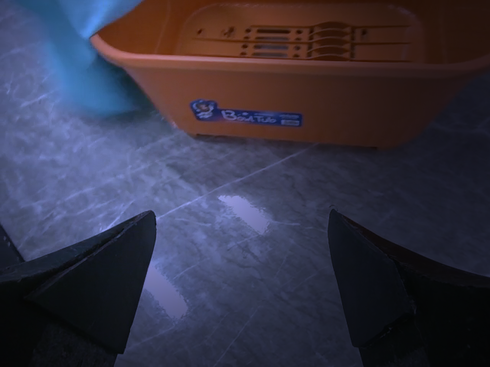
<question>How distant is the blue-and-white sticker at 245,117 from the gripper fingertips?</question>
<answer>19.7 centimeters</answer>
